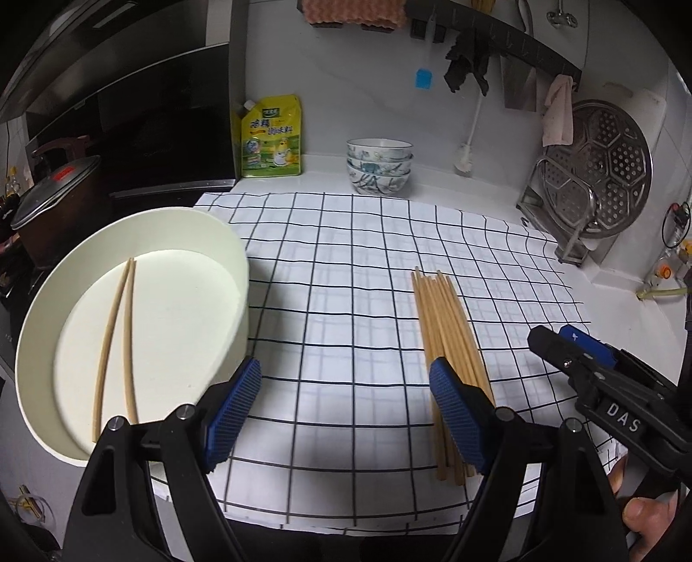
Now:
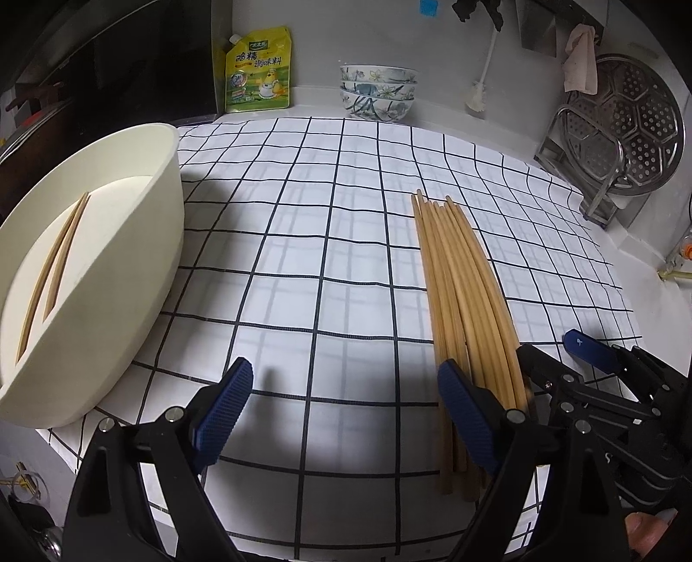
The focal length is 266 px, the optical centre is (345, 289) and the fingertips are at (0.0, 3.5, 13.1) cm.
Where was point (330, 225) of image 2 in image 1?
[354, 304]
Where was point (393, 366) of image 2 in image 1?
[404, 402]
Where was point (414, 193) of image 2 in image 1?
[413, 269]
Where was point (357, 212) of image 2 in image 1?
[372, 291]
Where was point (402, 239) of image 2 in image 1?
[405, 312]
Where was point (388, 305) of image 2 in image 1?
[398, 362]
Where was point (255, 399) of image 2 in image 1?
[320, 429]
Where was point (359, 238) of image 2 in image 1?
[375, 314]
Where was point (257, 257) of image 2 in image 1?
[304, 331]
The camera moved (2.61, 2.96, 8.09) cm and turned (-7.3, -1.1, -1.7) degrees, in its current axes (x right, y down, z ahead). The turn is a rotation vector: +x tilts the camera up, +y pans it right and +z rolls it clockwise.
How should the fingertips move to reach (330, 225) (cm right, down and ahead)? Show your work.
Same point in image 1: (354, 304)
Lens distortion: small
With the camera's turn undone = (354, 304) rotated by (7.3, 1.1, 1.7) degrees = (359, 270)
Parallax in y = 270 - 225 = 45 px
Pixels from centre = 270 - 289 = -19 px
Depth = (focal length · move down - pixels from centre · move ahead) / parallax = (266 · 2.96 - (-19) · 8.09) / 45 = (787.36 - (-153.71)) / 45 = 941.07 / 45 = 20.9 cm
Right of the camera = (x - centre x) · depth / focal length = (330 - 345) · 20.9 / 266 = -1.2 cm
Down from the camera = (y - centre y) · depth / focal length = (225 - 289) · 20.9 / 266 = -5.0 cm
Offset = (right, down, depth) - fingertips = (-1.2, -5.0, 20.9) - (0.0, 3.5, 13.1) = (-1.2, -8.5, 7.8) cm
Between the fingers? no
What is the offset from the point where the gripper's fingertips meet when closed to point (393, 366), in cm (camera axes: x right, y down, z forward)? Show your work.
Same point in image 1: (404, 402)
Lens distortion: too large to triangulate
Depth by eye ≈ 14.1 cm
Right of the camera = (x - centre x) · depth / focal length = (393 - 345) · 14.1 / 266 = 2.5 cm
Down from the camera = (y - centre y) · depth / focal length = (366 - 289) · 14.1 / 266 = 4.1 cm
Offset = (right, down, depth) - fingertips = (2.5, 4.1, 14.1) - (0.0, 3.5, 13.1) = (2.5, 0.6, 1.0) cm
Between the fingers? maybe
